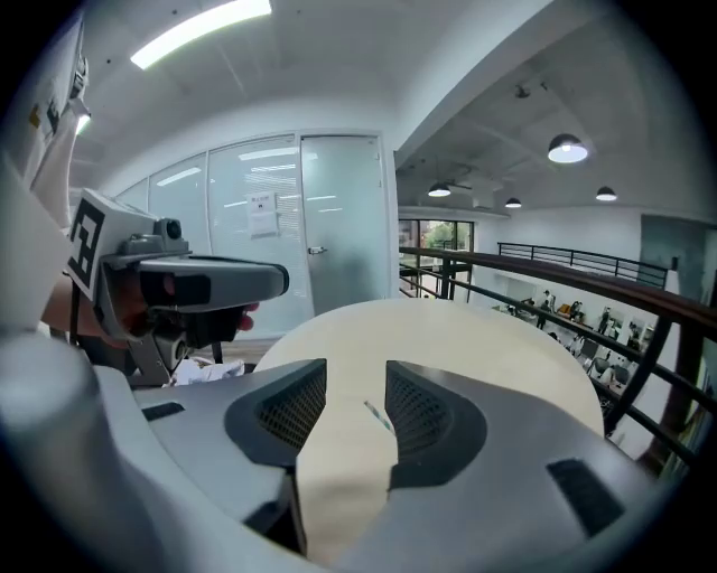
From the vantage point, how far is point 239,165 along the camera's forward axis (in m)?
1.456

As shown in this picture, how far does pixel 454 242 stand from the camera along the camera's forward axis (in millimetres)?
5755

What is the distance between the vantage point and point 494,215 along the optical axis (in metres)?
4.762

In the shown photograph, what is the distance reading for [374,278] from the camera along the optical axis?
6.731ft

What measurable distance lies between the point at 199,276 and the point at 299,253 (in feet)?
6.081

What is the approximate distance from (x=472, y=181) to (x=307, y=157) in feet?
13.067

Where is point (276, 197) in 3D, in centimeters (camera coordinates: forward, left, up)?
(163.1, 87.7, 93.6)

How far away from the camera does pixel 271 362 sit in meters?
0.476

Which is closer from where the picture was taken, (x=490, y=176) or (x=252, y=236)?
(x=252, y=236)

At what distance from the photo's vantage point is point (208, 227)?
1.561m

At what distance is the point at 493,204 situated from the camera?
3.418 meters

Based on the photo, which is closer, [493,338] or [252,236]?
[493,338]

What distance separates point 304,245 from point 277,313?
2.948ft

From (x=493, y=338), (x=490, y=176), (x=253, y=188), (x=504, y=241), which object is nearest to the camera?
(x=493, y=338)

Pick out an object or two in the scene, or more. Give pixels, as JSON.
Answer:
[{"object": "straw", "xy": [379, 416]}]

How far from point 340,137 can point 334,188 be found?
638 mm

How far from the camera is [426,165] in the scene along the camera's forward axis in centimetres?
379.2

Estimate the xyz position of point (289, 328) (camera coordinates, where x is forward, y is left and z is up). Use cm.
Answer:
(203.5, 85.4, -57.1)
